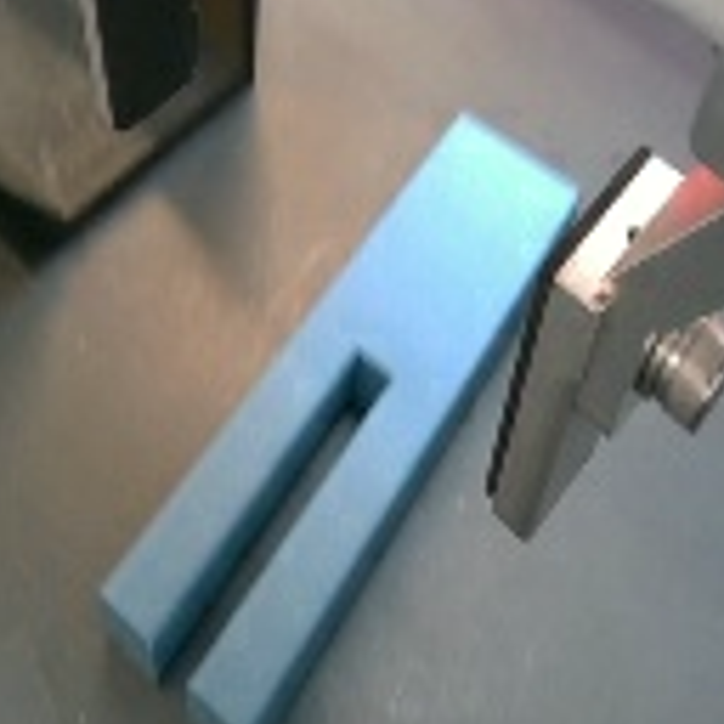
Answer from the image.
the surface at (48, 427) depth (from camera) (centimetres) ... 21.3
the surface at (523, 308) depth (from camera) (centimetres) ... 24.3
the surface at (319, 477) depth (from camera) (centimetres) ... 21.5
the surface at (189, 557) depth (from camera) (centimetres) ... 18.4
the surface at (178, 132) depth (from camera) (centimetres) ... 26.2
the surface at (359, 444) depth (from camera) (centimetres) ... 20.3
